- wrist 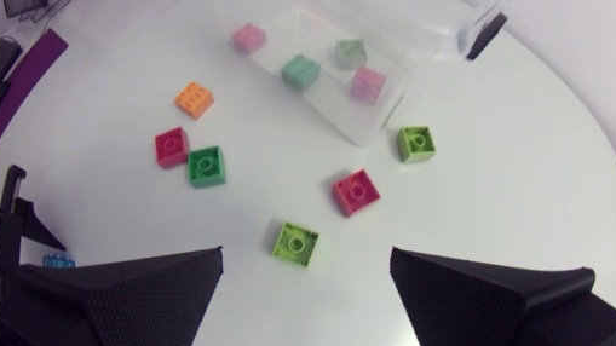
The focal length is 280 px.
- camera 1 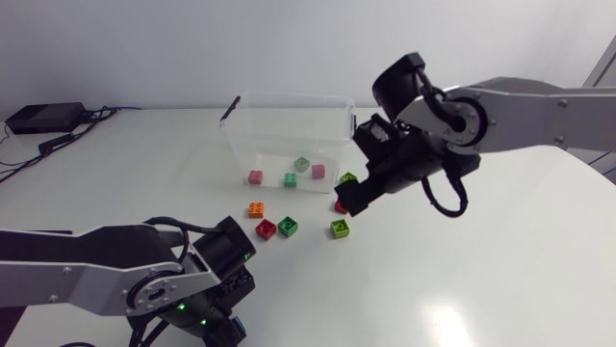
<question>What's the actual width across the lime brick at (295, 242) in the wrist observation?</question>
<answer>1.3 inches</answer>
